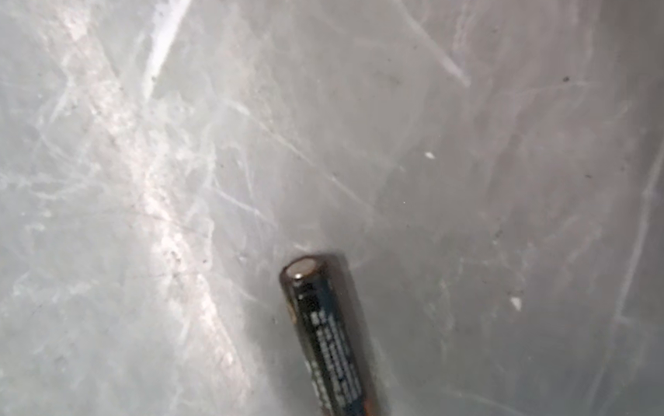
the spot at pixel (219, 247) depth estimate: 11.3 cm.
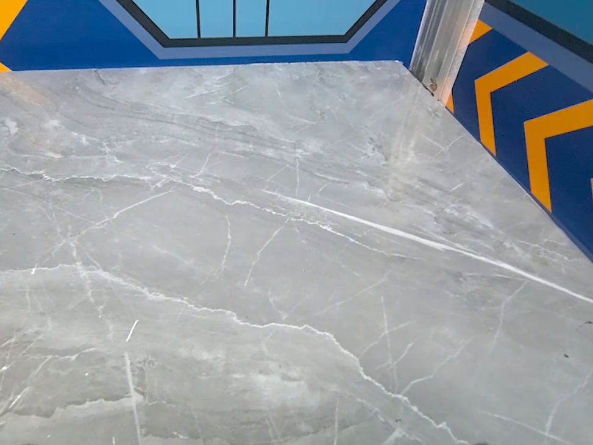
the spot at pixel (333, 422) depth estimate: 18.1 cm.
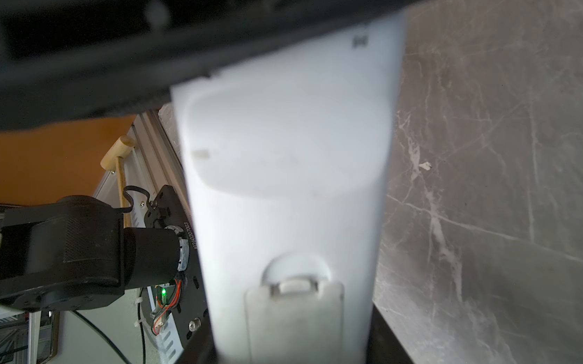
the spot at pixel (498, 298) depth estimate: 13.8 cm.
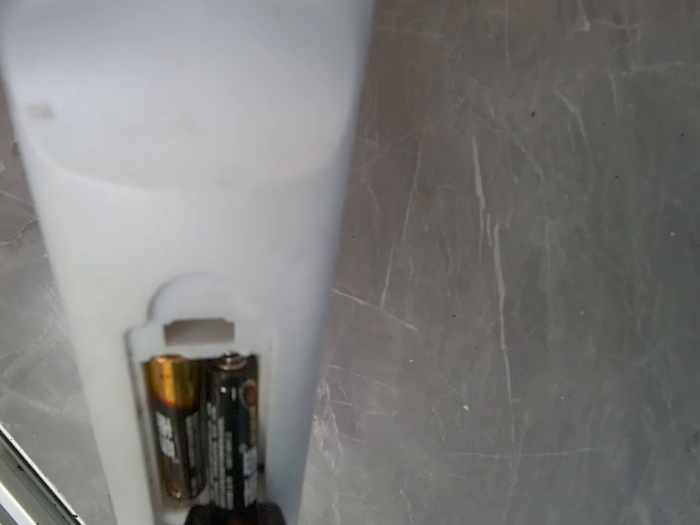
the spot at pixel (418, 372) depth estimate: 23.0 cm.
